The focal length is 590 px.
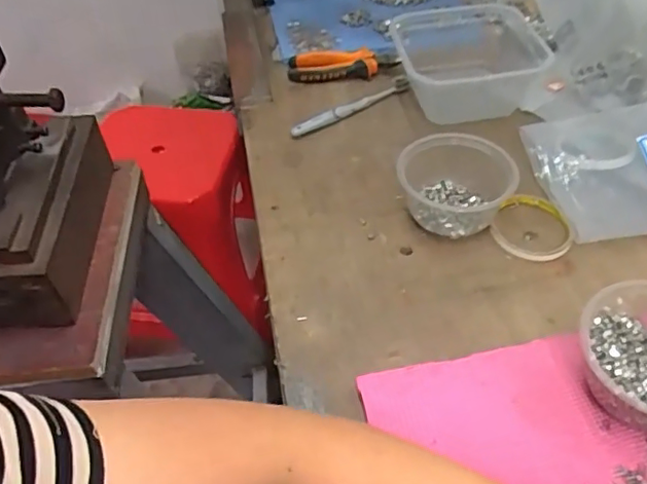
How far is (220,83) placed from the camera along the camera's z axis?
164.2 centimetres

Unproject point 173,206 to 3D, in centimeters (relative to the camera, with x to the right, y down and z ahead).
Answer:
(-25.5, -6.2, 102.7)

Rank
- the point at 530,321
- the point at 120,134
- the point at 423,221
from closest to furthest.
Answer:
the point at 530,321, the point at 423,221, the point at 120,134

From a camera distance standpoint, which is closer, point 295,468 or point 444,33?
point 295,468

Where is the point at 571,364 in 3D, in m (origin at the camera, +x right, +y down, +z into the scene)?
(0.199, 0.098, 0.457)

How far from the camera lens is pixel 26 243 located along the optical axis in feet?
1.73

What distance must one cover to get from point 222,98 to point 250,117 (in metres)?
0.99

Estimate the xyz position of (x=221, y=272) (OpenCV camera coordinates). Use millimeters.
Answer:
(-195, 60, 1157)

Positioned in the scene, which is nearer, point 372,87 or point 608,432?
point 608,432

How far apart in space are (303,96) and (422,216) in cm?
26.1

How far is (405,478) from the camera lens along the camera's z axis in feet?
1.03

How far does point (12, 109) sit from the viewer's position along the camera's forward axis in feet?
1.76

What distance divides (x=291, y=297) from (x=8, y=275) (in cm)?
24.1

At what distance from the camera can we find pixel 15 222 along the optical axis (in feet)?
1.77

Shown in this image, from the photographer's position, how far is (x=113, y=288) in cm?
62.8

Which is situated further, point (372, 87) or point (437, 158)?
point (372, 87)

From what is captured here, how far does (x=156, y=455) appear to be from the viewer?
27.5 cm

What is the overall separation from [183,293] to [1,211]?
0.35 meters

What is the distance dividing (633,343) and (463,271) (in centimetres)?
16.2

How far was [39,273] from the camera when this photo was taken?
1.728ft

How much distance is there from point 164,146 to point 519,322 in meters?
0.80

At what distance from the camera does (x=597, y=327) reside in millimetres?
430

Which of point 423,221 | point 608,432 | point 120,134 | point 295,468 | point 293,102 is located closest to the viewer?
point 295,468
